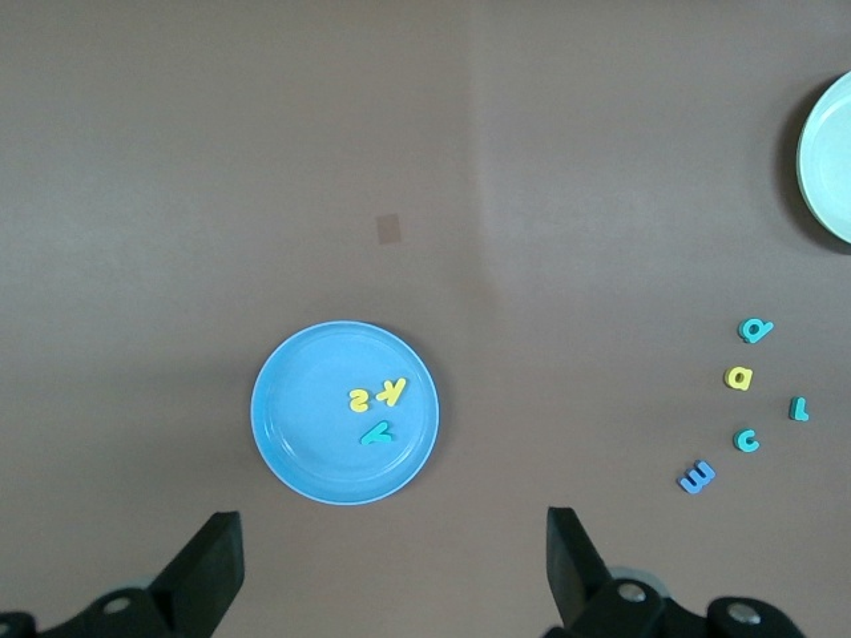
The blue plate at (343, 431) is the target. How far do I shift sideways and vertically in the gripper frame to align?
3.3 in left, 3.5 in down
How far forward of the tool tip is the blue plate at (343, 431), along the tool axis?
15.4 in
